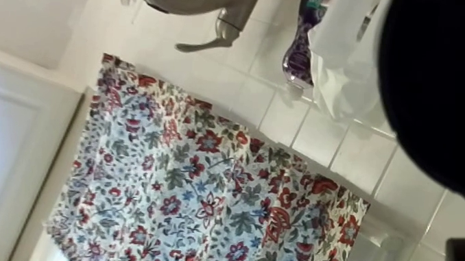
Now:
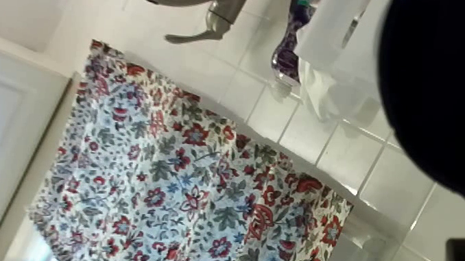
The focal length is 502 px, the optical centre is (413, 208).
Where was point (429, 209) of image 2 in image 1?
[446, 205]
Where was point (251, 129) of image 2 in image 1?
[263, 134]
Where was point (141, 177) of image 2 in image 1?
[156, 186]
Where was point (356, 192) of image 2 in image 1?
[372, 191]
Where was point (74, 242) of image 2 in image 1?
[92, 254]
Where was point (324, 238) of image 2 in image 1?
[341, 238]
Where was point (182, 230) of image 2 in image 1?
[198, 237]
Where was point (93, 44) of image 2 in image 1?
[104, 57]
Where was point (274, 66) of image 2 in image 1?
[285, 69]
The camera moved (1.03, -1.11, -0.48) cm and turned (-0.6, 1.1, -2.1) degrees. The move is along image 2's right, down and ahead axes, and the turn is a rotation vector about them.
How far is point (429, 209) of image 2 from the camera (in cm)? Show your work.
In image 1: (446, 205)
Lens distortion: small
With the camera's turn undone = (446, 205) rotated by (0.6, -1.1, 2.1) degrees = (437, 201)
Parallax in x = 437 - 429 = 8 px, too small to triangulate
Depth by eye ≈ 68.3 cm
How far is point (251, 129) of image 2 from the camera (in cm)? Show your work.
In image 1: (263, 134)
Lens distortion: small
With the camera's turn undone = (263, 134) rotated by (0.6, -1.1, 2.1) degrees = (255, 122)
Parallax in y = 122 - 129 = -7 px, too small to triangulate
Depth by eye ≈ 93.0 cm
